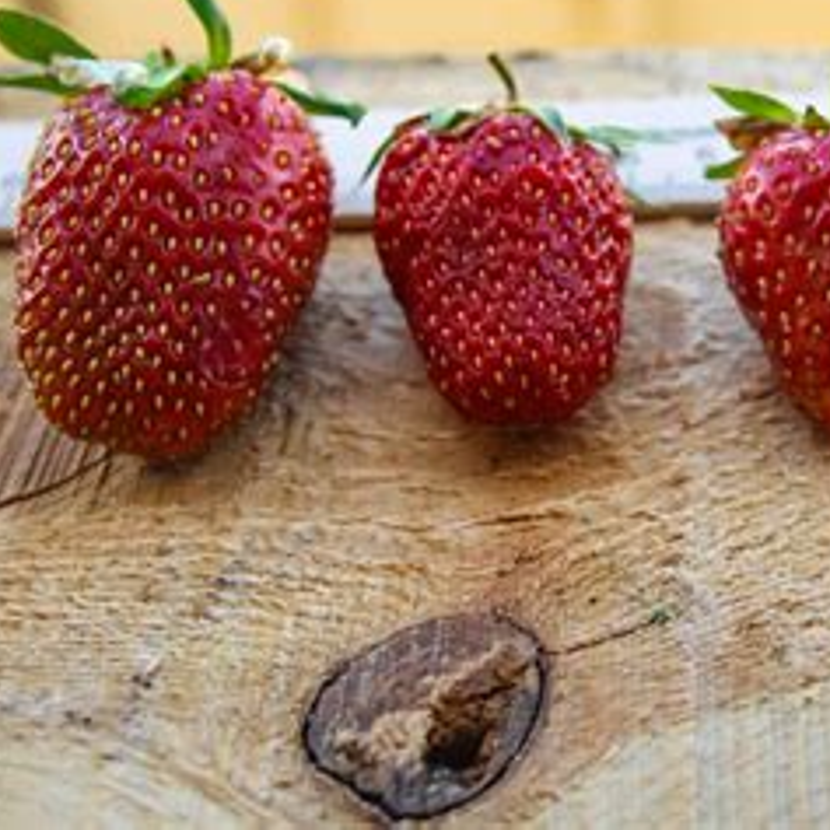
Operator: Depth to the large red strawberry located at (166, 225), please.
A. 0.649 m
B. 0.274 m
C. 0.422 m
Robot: B. 0.274 m
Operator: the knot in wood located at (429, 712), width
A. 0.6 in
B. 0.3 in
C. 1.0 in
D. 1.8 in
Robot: C. 1.0 in
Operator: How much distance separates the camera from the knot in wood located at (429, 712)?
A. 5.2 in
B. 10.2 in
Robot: B. 10.2 in
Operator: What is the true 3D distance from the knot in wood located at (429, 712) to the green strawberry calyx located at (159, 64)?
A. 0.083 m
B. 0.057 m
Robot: A. 0.083 m
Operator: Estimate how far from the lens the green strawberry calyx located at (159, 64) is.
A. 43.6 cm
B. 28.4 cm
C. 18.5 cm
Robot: B. 28.4 cm
